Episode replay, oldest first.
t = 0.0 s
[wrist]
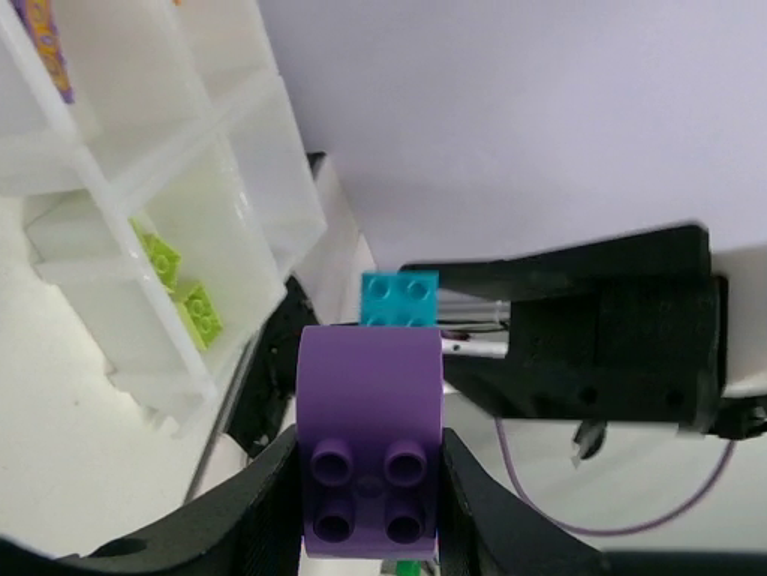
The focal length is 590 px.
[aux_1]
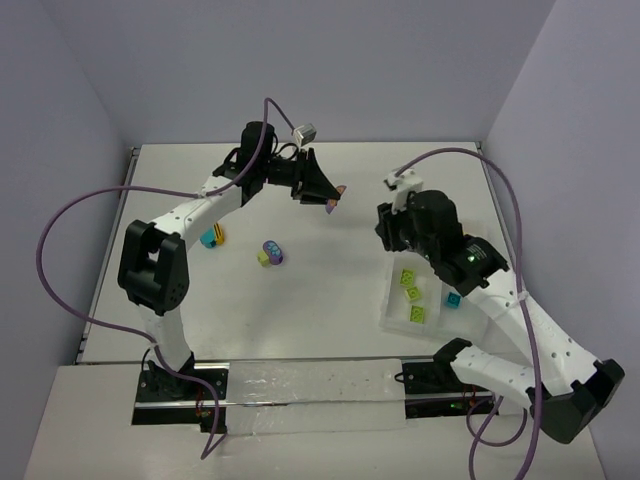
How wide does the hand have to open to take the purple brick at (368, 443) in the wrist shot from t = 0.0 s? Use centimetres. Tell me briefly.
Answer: 3.0 cm
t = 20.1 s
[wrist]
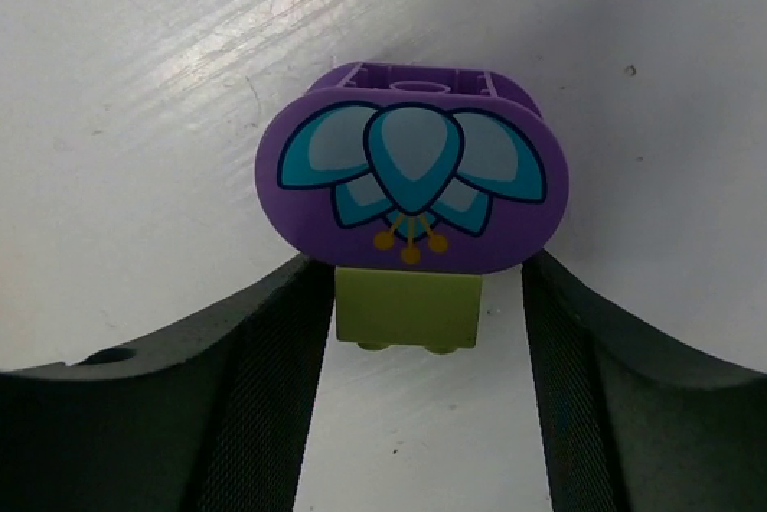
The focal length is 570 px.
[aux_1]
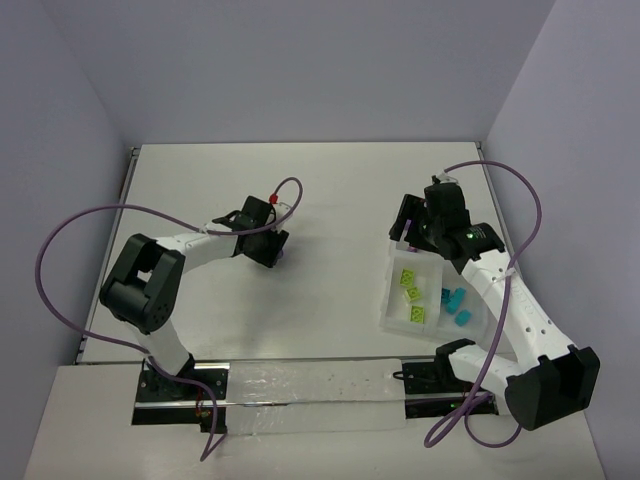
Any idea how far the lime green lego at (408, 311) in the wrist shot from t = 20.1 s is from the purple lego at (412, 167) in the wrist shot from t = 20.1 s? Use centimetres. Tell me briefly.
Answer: approx 3.2 cm
